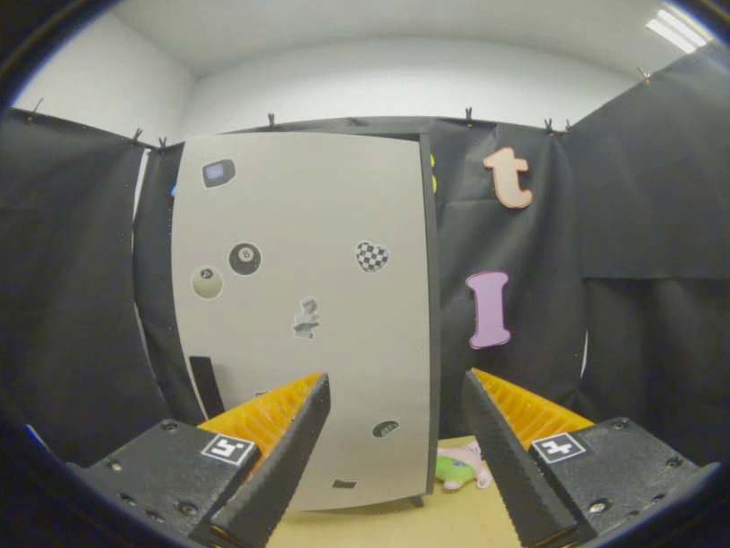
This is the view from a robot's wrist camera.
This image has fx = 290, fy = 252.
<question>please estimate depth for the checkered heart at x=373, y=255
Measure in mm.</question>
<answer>Approx. 415 millimeters</answer>
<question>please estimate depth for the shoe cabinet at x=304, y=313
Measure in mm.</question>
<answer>Approx. 405 millimeters</answer>
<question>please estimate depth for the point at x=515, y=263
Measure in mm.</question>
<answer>Approx. 962 millimeters</answer>
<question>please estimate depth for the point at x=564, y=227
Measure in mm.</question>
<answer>Approx. 956 millimeters</answer>
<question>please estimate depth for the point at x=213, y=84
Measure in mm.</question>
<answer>Approx. 1145 millimeters</answer>
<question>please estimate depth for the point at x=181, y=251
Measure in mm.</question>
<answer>Approx. 380 millimeters</answer>
